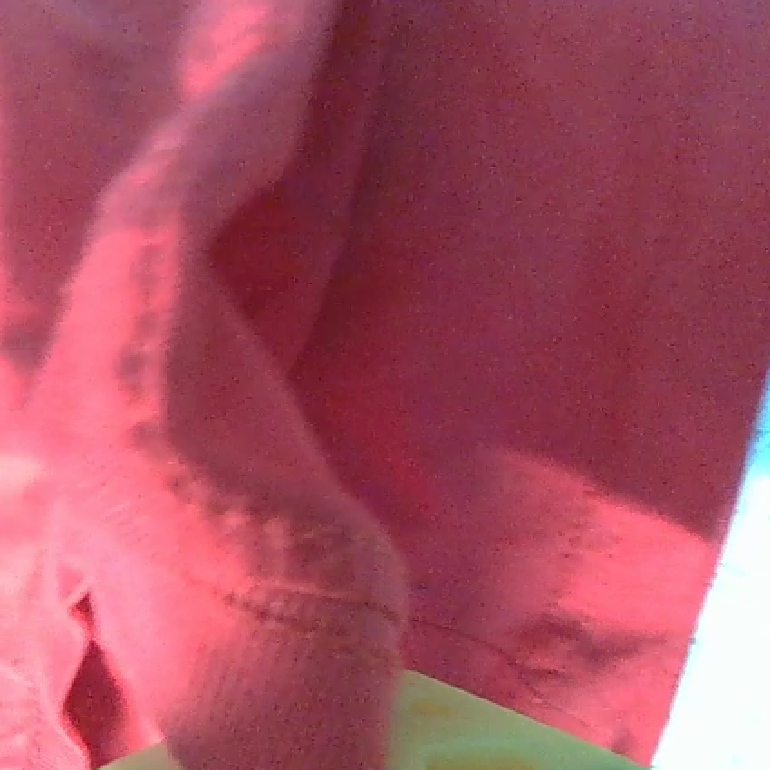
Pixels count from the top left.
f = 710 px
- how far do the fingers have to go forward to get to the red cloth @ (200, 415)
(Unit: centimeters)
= 1.6
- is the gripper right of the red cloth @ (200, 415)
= yes
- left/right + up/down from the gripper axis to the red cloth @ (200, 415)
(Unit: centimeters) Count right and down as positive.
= -2.2, -3.4
